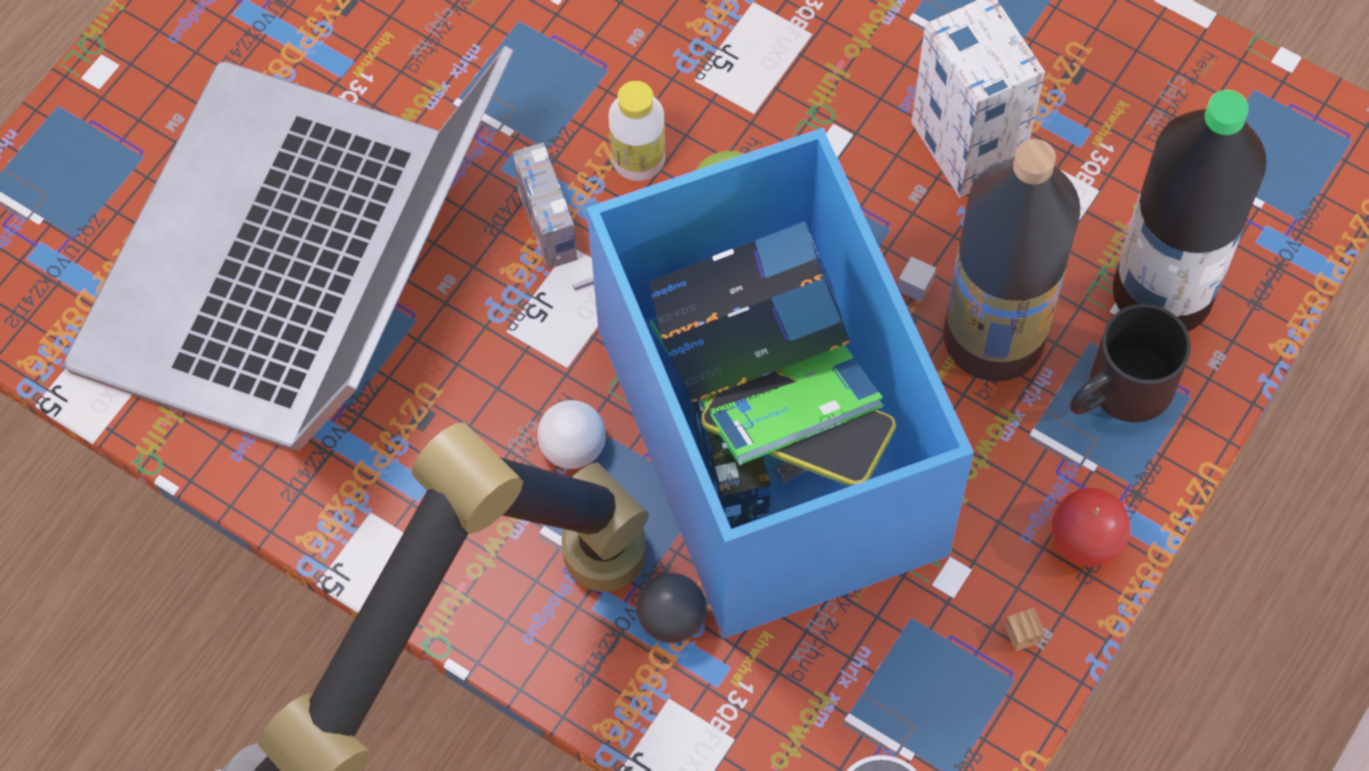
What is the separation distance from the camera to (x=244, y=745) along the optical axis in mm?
2869

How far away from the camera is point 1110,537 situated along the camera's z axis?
2110mm

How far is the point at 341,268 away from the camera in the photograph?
226.2cm

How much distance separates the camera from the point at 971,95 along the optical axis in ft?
7.07

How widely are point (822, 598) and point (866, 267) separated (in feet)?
0.92

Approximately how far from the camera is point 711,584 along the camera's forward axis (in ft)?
6.87

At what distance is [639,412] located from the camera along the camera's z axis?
216.9cm

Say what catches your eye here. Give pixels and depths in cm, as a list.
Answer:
- mug [1136,365]: 222.7 cm
- cube [916,279]: 224.0 cm

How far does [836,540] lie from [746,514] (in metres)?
0.13

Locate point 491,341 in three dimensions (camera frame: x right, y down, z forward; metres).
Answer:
(-0.166, -0.037, 2.246)

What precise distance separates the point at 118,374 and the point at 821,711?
26.06 inches

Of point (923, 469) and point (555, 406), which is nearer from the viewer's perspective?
point (923, 469)

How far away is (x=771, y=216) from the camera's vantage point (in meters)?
2.17

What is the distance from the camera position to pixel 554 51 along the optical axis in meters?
2.37

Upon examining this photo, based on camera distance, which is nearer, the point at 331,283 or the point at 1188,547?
the point at 331,283

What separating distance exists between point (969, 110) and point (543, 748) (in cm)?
101.1

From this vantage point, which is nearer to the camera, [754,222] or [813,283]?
[813,283]

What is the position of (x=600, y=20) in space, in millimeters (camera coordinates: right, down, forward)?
(-76, -332, 2379)
